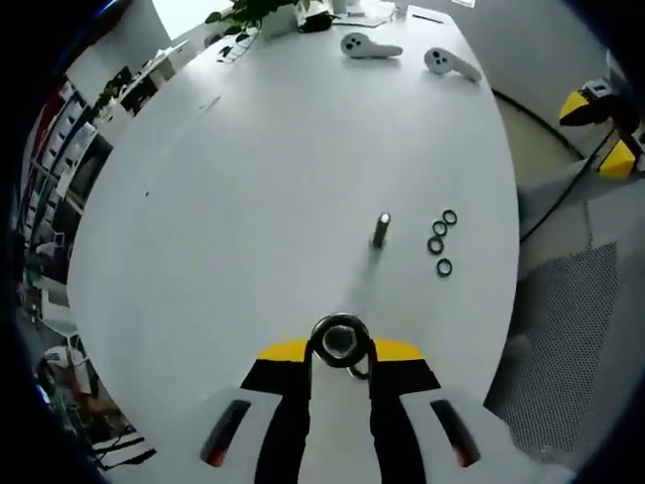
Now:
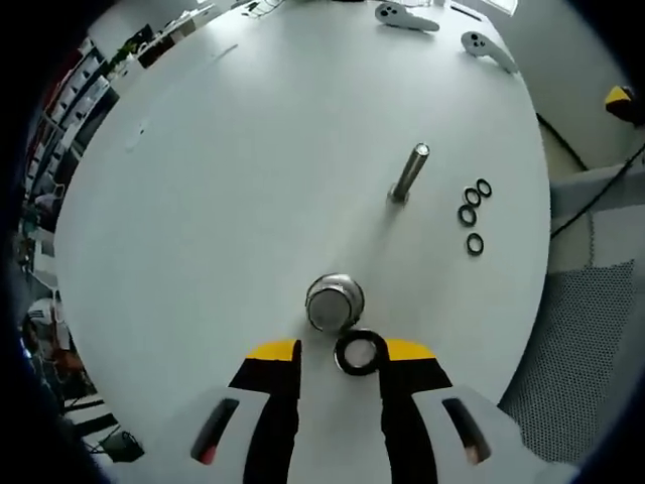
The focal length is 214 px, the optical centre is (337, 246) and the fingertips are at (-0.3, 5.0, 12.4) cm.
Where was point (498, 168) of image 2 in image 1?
[465, 192]
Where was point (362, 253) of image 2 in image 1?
[354, 294]
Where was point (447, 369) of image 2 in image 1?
[434, 370]
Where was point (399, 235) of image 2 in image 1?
[383, 275]
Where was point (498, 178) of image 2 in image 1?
[464, 203]
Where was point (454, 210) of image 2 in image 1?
[424, 243]
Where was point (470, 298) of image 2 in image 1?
[445, 312]
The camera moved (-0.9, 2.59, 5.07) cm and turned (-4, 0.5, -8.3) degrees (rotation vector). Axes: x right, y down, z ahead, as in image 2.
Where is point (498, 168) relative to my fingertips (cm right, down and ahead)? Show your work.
Same point in image 1: (465, 192)
Lens distortion: too large to triangulate
Estimated depth ≈ 16.5 cm
Right of the camera ≈ 16.7 cm
Down from the camera ≈ -8.0 cm
From the fingertips = (right, down, depth) − fingertips = (16.7, -8.0, 16.5) − (-0.3, 5.0, 12.4) = (17.0, -13.0, 4.1) cm
Between the fingers? no
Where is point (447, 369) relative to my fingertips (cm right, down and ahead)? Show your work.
Same point in image 1: (434, 370)
Lens distortion: too large to triangulate
Estimated depth ≈ 13.0 cm
Right of the camera ≈ 8.6 cm
Down from the camera ≈ 9.6 cm
From the fingertips = (right, down, depth) − fingertips = (8.6, 9.6, 13.0) − (-0.3, 5.0, 12.4) = (8.9, 4.6, 0.6) cm
Between the fingers? no
